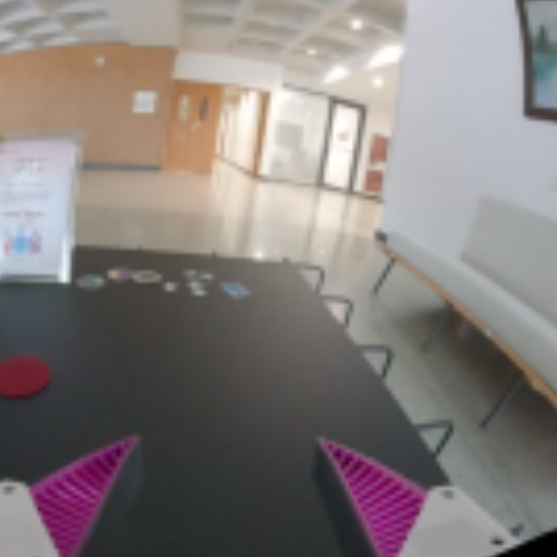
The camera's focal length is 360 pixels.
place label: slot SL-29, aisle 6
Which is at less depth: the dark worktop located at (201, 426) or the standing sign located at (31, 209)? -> That's the dark worktop.
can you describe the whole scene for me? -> a gripper with magenta ribbed fingers is held over a black table that has a flat red disc, some small sticker-like pieces and a standing sign on it. behind it is a bright lobby with a shiny floor, a wood-panelled wall and some doors. a pale padded bench sits along the white wall on the right.
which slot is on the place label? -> the slot is SL-29.
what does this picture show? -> a gripper's view over a black table with a few small flat items and a sign, in a bright indoor lobby.
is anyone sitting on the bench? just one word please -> no
